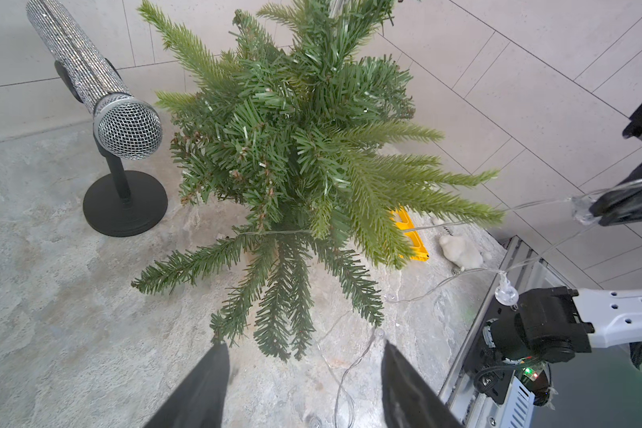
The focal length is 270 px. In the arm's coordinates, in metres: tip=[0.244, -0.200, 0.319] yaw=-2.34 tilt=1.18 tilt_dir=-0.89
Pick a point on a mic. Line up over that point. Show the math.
Mic: at (127, 129)
Where the gripper would land: (232, 413)
Offset right in the picture: about -0.133 m
Offset up in the picture: about 0.163 m
Picture right, in the arm's axes = (cos(yaw), sin(yaw)) = (cos(-2.34), sin(-2.34)) = (-0.696, -0.718)
Picture up, in the arm's axes = (-sin(yaw), cos(yaw)) = (0.718, -0.696)
Move = offset right * picture right + offset up * picture up = -0.133 * (-0.696, -0.718) + 0.163 * (0.718, -0.696) = (0.210, -0.018) m
Goal = tip + move = (0.244, -0.200) + (0.210, -0.018) = (0.454, -0.218) m
Length of the move = sqrt(0.210^2 + (-0.018)^2) = 0.211 m
Lined up to begin with (within 0.02 m)? 0.211 >= 0.02, so no
